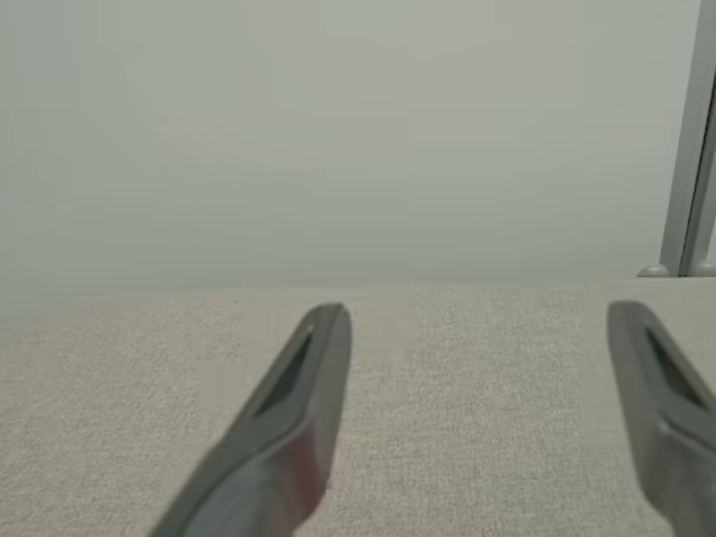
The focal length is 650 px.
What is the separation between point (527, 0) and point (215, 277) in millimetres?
448

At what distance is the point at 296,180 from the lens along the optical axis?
71.6 cm

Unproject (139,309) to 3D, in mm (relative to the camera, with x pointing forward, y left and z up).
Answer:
(496, 148, -28)

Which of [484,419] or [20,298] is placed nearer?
[484,419]

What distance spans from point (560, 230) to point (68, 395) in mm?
514

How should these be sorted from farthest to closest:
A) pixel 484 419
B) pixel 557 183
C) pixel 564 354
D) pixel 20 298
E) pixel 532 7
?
1. pixel 20 298
2. pixel 557 183
3. pixel 532 7
4. pixel 564 354
5. pixel 484 419

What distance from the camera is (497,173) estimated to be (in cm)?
69.6

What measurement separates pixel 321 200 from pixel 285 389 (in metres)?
0.640

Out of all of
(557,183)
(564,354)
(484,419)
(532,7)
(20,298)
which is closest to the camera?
(484,419)

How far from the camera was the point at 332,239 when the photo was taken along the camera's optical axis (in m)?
0.746

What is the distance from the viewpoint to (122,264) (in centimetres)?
77.3

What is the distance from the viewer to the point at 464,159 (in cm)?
69.3

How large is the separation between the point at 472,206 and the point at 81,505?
19.52 inches

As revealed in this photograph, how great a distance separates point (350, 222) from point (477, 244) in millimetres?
144

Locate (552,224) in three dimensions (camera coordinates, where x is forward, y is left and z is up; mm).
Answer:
(720, -219, 48)

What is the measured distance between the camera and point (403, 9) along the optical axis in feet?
2.058

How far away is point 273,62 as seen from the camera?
2.167ft

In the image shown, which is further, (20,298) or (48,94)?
(20,298)

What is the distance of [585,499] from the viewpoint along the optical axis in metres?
0.275

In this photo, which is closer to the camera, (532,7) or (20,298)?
(532,7)

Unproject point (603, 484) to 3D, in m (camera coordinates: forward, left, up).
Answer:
(0.280, -0.108, -0.097)

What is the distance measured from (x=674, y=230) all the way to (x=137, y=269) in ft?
1.991

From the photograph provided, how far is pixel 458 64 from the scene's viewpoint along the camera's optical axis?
0.646 metres
